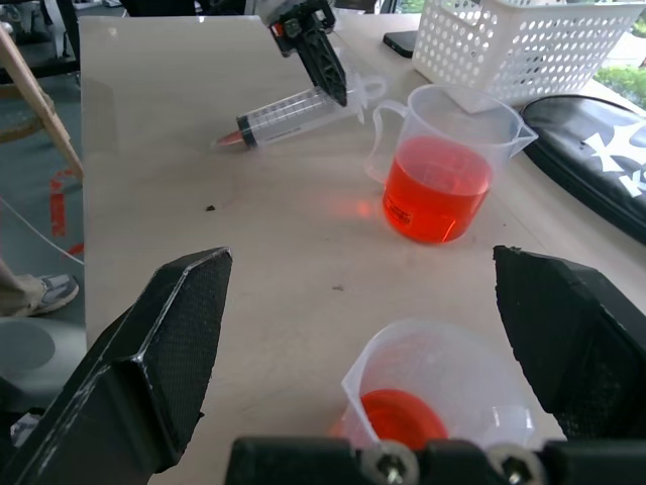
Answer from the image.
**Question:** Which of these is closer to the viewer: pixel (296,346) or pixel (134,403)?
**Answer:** pixel (134,403)

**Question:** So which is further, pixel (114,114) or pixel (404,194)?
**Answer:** pixel (114,114)

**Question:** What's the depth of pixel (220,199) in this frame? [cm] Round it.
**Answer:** ~34 cm

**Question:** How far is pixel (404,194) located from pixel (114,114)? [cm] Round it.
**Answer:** ~31 cm

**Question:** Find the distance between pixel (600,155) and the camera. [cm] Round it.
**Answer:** ~41 cm

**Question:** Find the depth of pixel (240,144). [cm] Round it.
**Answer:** ~39 cm

